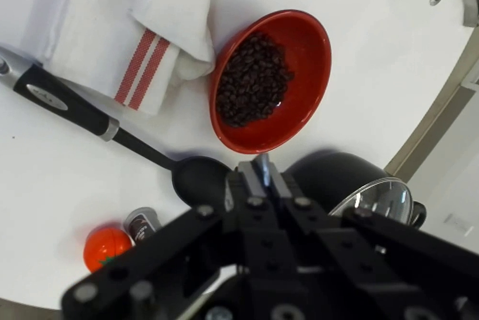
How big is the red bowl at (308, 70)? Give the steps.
Physical span ≈ 16.1 cm
Edge pixels: (243, 153), (293, 10)
Span in pixels = sqrt((293 - 243)^2 + (153 - 10)^2) = 151 px
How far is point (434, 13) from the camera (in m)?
0.54
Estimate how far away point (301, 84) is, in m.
0.43
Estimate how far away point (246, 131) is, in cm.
44.1
